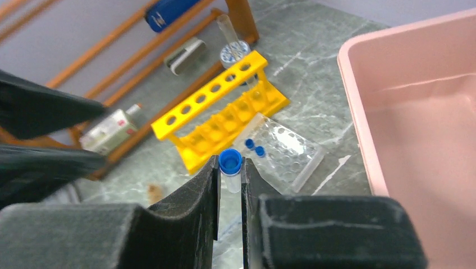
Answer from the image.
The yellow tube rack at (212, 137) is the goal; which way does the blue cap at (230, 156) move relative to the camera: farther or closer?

farther

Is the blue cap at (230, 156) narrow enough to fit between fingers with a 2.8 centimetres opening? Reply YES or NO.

YES

